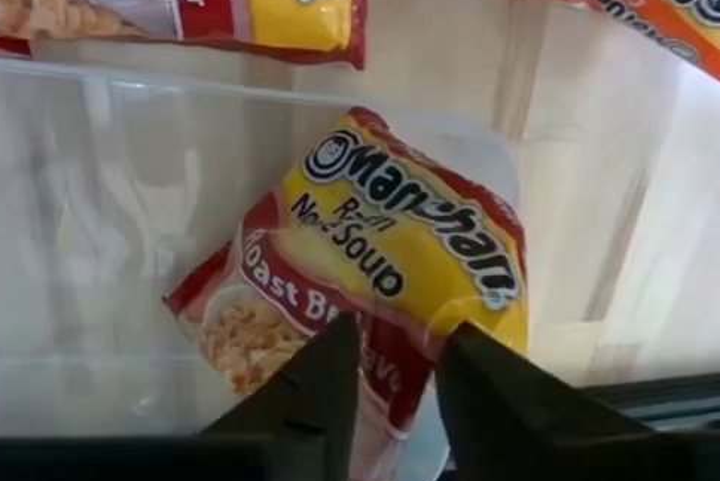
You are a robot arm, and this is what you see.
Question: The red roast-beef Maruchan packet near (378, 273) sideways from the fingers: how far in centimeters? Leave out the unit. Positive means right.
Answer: -0.6

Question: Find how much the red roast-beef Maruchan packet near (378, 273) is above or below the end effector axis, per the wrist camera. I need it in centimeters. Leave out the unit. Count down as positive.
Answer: -1.2

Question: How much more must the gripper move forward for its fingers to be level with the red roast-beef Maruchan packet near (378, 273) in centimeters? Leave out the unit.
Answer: 1.1

